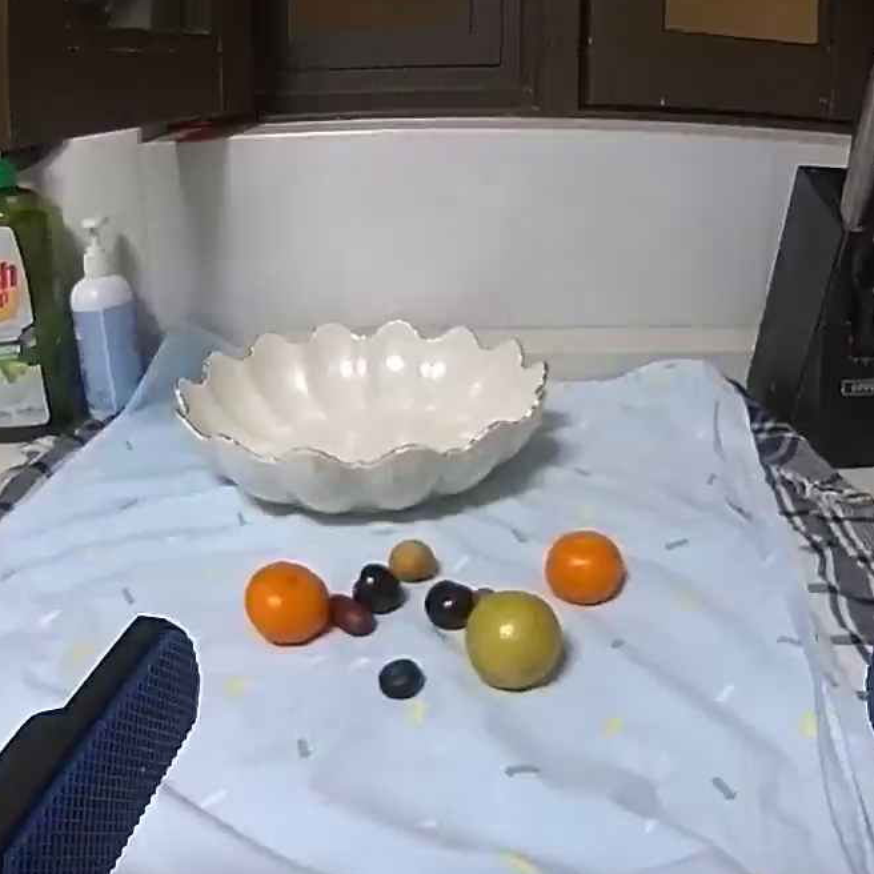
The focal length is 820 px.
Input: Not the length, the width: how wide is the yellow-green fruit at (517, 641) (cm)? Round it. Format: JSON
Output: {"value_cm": 5}
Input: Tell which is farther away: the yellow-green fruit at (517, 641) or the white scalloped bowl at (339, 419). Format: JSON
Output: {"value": "white scalloped bowl"}
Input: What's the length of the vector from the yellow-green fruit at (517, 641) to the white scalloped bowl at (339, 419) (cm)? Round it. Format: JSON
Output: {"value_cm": 36}
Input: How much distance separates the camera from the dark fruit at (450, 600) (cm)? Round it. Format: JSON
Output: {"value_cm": 43}
